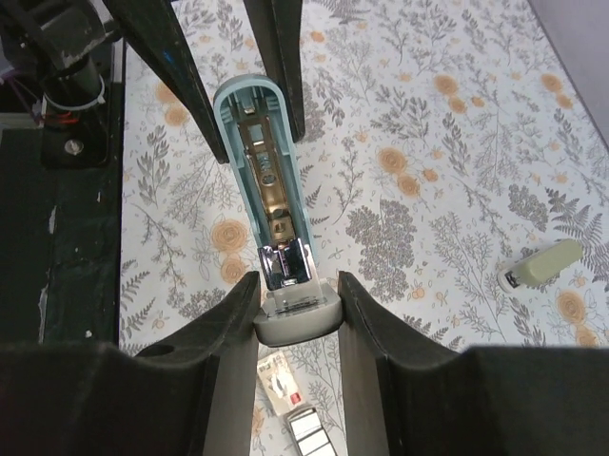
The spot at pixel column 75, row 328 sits 35.7 centimetres from the camera.
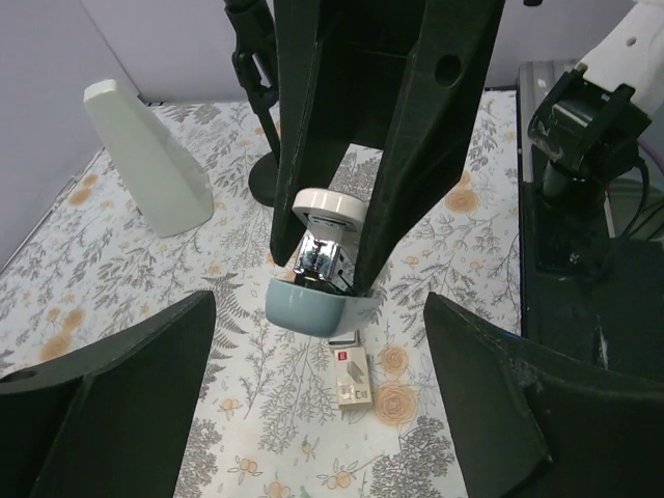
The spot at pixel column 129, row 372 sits 8.2 centimetres from the camera.
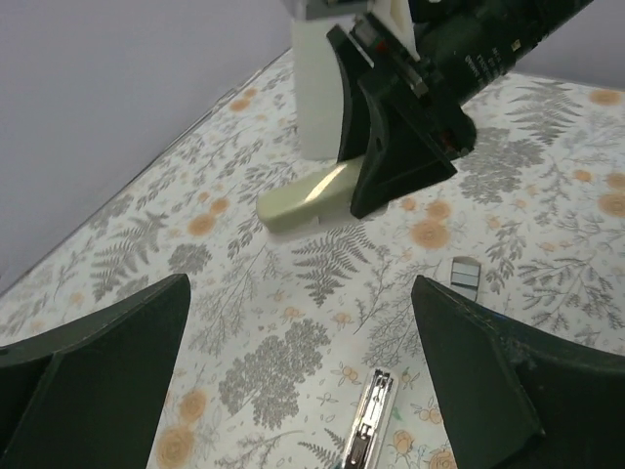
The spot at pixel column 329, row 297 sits 44.4 centimetres from the camera.
